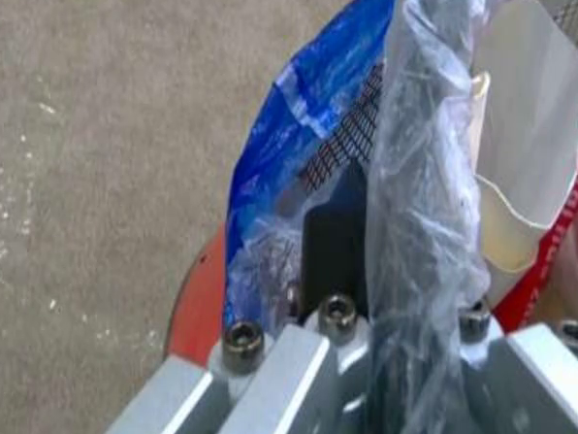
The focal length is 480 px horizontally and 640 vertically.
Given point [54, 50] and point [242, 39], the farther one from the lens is point [242, 39].
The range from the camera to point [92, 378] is 0.433 meters.
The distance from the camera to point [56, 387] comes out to 0.421 meters.
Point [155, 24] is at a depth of 0.611 meters.
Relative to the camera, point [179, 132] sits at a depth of 0.561 meters.
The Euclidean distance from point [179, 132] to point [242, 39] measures 0.158 meters.
